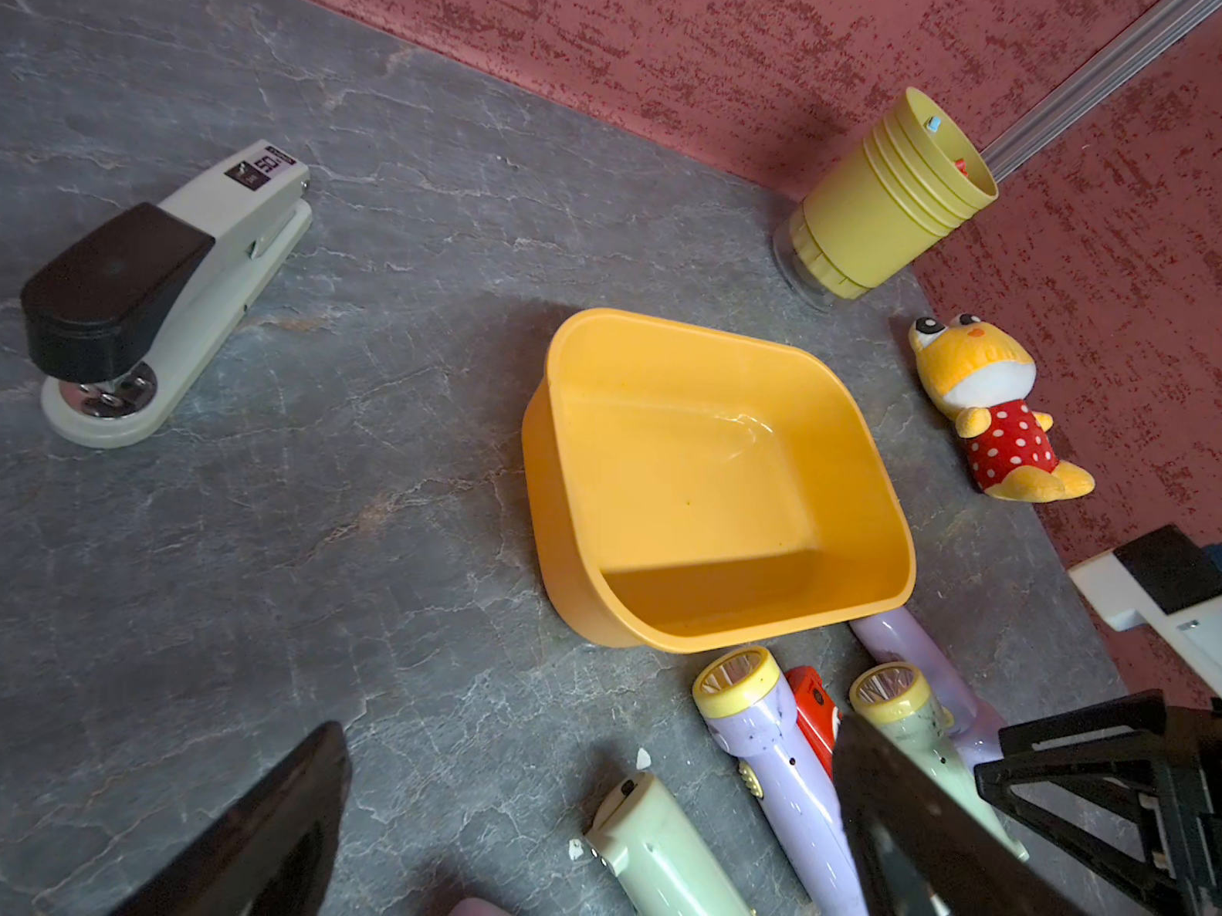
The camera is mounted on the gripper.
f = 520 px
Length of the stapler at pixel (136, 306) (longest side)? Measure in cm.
13.4 centimeters
